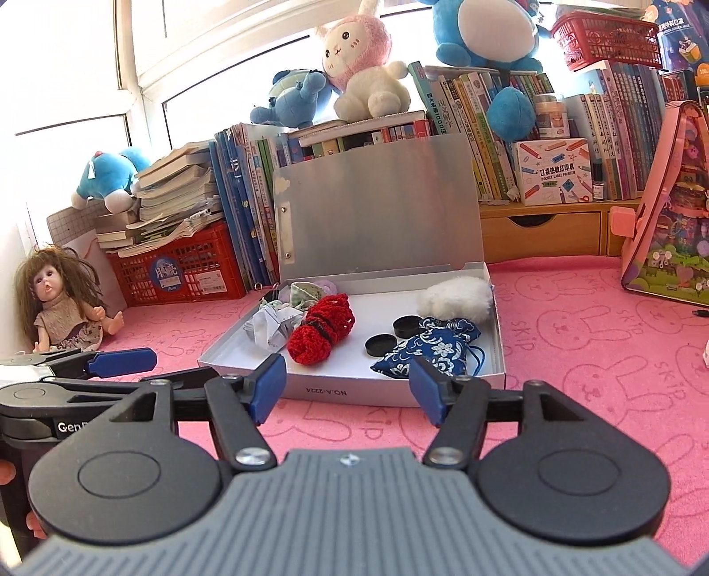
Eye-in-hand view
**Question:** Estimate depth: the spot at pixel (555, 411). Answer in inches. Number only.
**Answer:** 2.8

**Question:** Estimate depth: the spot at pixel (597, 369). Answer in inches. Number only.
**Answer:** 9.0

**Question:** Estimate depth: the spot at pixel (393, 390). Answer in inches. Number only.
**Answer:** 9.7

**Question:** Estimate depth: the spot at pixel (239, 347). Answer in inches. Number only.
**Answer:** 15.0

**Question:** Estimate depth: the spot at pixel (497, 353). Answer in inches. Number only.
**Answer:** 10.0

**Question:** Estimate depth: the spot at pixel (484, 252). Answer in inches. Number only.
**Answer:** 18.2

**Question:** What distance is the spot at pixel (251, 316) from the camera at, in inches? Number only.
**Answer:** 16.7

